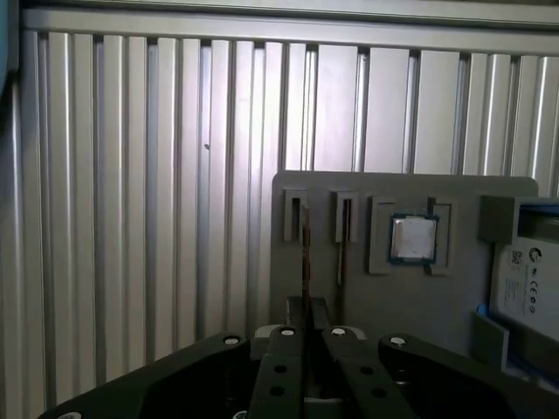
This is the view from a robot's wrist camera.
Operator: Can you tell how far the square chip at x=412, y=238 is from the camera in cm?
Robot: 25.0
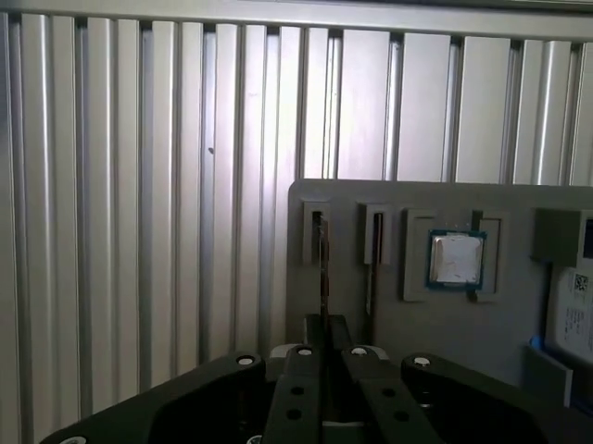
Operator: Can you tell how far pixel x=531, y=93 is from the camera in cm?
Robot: 23.6
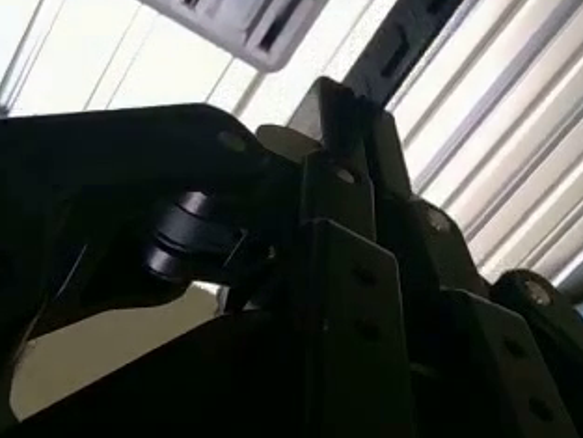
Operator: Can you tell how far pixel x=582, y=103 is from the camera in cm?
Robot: 34.7
